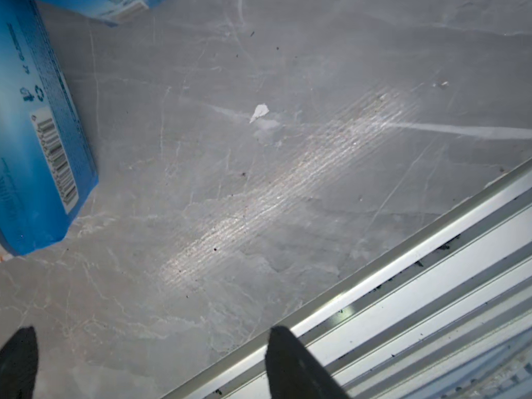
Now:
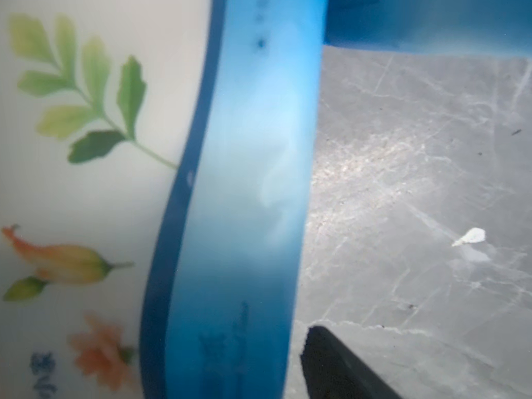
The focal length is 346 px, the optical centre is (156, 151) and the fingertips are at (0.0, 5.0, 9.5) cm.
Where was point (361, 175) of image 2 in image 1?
[170, 97]
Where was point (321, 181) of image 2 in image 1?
[148, 110]
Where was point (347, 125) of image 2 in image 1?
[148, 70]
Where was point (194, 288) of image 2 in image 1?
out of view
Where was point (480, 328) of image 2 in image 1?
[296, 173]
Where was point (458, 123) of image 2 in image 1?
[213, 42]
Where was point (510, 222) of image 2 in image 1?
[279, 93]
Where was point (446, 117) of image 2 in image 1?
[204, 41]
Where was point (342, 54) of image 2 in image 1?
[126, 28]
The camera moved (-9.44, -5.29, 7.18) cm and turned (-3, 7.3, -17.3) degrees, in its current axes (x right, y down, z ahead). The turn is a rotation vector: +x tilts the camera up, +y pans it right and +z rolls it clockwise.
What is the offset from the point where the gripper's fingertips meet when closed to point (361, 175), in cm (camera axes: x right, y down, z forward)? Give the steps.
In image 1: (170, 97)
Lens distortion: small
Corrected for the turn = (170, 97) rotated by (3, -7.3, 17.3) degrees = (145, 79)
Shift in x = 145 - 361 = -216 px
Pixels from centre = 145 - 156 = -11 px
Depth = (focal length * move right - pixels from centre * move ahead) / shift = (346 * (-9.44) - (-11) * 7.18) / (-216) = (-3266.24 - (-78.98)) / (-216) = -3187.26 / (-216) = 14.8 cm
Right of the camera = (x - centre x) * depth / focal length = (361 - 156) * 14.8 / 346 = 8.8 cm
Down from the camera = (y - centre y) * depth / focal length = (175 - 151) * 14.8 / 346 = 1.0 cm
From the fingertips = (right, down, depth) - fingertips = (8.8, 1.0, 14.8) - (0.0, 5.0, 9.5) = (8.8, -4.0, 5.3) cm
Would the fingertips close on that exact spot? no
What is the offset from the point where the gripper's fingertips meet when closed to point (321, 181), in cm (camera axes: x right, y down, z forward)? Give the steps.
In image 1: (148, 110)
Lens distortion: small
Corrected for the turn = (148, 110) rotated by (3, -7.3, 17.3) degrees = (120, 84)
Shift in x = 120 - 321 = -201 px
Pixels from centre = 120 - 156 = -36 px
Depth = (focal length * move right - pixels from centre * move ahead) / shift = (346 * (-9.44) - (-36) * 7.18) / (-201) = (-3266.24 - (-258.48)) / (-201) = -3007.76 / (-201) = 15.0 cm
Right of the camera = (x - centre x) * depth / focal length = (321 - 156) * 15.0 / 346 = 7.2 cm
Down from the camera = (y - centre y) * depth / focal length = (181 - 151) * 15.0 / 346 = 1.3 cm
From the fingertips = (right, down, depth) - fingertips = (7.2, 1.3, 15.0) - (0.0, 5.0, 9.5) = (7.2, -3.7, 5.5) cm
Would the fingertips close on that exact spot? no
